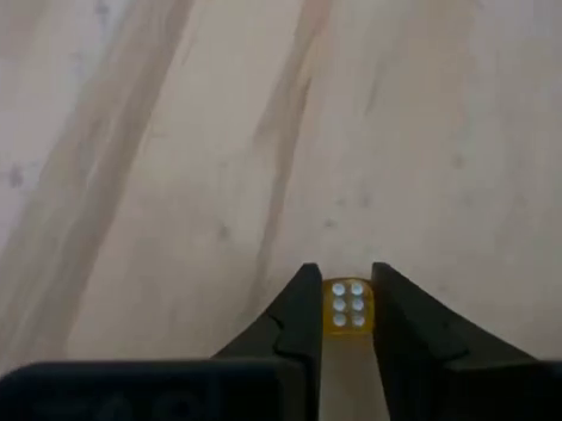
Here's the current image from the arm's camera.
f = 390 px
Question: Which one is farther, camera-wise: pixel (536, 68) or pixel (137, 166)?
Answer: pixel (536, 68)

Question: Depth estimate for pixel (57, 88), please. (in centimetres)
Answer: It's 12.5 cm away.

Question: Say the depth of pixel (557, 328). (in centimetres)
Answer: Around 11.1 cm.

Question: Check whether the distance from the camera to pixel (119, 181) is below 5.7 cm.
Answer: No

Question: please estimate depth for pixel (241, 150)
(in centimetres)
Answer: It's about 12.2 cm away.

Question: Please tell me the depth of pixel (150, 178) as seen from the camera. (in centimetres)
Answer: Approximately 11.8 cm.

